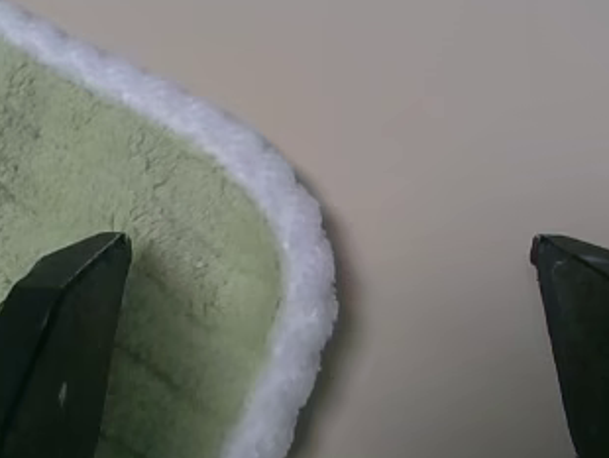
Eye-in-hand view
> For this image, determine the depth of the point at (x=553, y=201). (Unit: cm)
15.1 cm, roughly.
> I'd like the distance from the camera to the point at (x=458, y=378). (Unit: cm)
I'd estimate 14.2 cm.
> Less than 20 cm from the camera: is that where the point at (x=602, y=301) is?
yes
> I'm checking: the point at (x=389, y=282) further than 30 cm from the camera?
no
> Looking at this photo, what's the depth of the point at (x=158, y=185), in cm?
Depth: 14.4 cm.
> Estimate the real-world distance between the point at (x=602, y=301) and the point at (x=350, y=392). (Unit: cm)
About 5.0 cm, straight-line.
